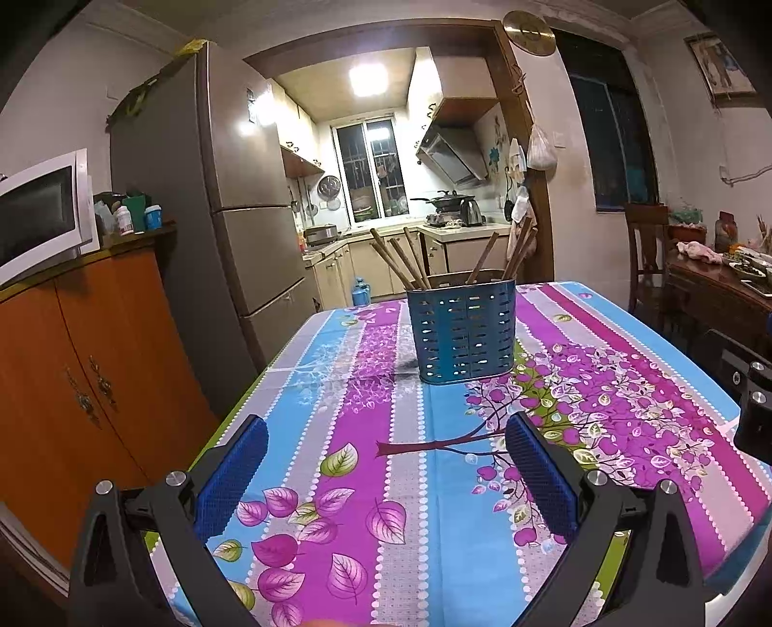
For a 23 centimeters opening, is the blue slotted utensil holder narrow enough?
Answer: Yes.
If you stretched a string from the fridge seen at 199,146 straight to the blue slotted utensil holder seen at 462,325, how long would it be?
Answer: 95.6 centimeters.
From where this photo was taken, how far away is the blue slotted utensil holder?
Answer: 38.4 centimeters.
